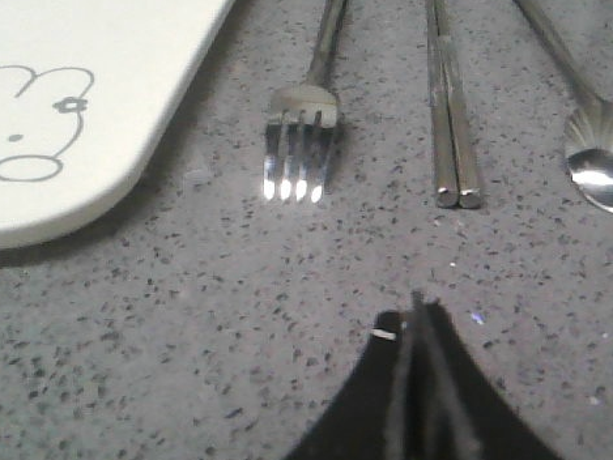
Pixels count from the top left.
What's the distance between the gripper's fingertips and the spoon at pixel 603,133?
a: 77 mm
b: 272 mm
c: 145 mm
c: 145 mm
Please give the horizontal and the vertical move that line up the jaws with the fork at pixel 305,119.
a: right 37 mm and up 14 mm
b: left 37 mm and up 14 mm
b: left 37 mm and up 14 mm
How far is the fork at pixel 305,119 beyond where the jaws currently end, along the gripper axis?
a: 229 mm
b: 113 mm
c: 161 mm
b: 113 mm
